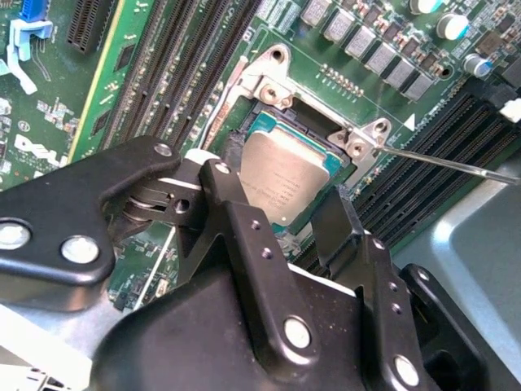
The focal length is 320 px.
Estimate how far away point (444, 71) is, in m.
0.130
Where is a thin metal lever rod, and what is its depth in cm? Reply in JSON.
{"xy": [456, 165], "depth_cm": 10.5}
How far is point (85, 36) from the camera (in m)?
0.117
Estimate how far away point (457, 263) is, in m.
0.157
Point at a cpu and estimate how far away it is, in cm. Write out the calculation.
Location: (286, 182)
Edge pixels: (247, 135), (315, 198)
Size in pixels = sqrt((315 - 247)**2 + (198 - 135)**2) = 93 px
Physical size ~ 4.5 cm
Distance = focal length * physical size / size in pixels = 320 * 4.5 / 93 = 15.5 cm
